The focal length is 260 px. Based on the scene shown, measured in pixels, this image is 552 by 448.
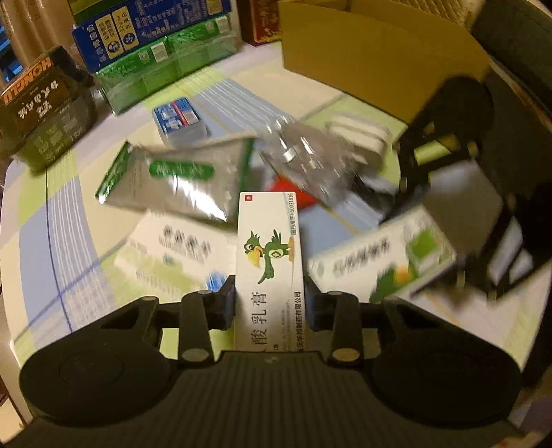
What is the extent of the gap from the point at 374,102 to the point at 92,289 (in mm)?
415

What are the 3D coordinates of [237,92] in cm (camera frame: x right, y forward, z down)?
(-5.0, 35.5, -19.4)

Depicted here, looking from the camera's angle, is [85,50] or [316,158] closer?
[316,158]

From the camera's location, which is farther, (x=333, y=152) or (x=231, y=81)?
(x=231, y=81)

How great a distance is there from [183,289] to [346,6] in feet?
1.796

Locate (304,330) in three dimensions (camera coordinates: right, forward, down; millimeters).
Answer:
(17, 122, 57)

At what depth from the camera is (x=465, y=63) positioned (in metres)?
0.170

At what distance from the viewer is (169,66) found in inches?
14.17

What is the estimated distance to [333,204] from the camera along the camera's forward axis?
23.6 cm

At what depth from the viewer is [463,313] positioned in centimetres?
16.8

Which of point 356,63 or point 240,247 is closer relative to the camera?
point 240,247

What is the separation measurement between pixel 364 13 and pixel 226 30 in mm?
274

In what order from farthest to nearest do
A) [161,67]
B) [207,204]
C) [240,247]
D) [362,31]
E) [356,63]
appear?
[161,67] → [356,63] → [362,31] → [207,204] → [240,247]

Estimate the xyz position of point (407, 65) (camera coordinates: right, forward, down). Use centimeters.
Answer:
(16.0, 22.8, -17.9)

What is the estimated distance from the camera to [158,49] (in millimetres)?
323

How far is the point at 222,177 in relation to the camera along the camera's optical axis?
0.210 m

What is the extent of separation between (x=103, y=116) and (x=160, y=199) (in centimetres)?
31.3

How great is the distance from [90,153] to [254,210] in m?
0.329

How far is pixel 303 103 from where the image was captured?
0.327 m

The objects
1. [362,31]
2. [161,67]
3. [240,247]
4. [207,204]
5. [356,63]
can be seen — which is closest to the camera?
[240,247]

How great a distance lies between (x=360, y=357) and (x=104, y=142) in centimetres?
42.0

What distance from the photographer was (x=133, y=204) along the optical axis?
232mm

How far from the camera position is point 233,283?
135mm
